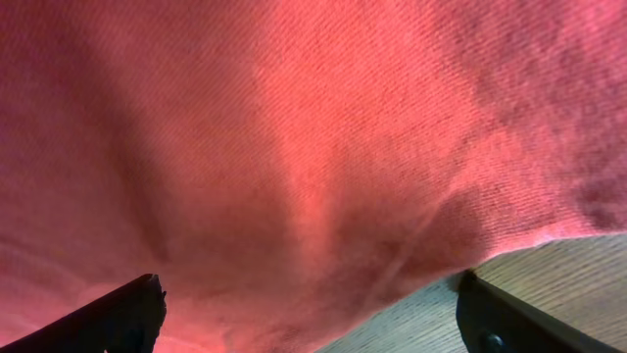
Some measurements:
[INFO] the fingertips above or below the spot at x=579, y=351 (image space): above
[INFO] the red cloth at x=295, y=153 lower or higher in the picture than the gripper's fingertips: higher
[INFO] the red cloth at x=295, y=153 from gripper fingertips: 2 in
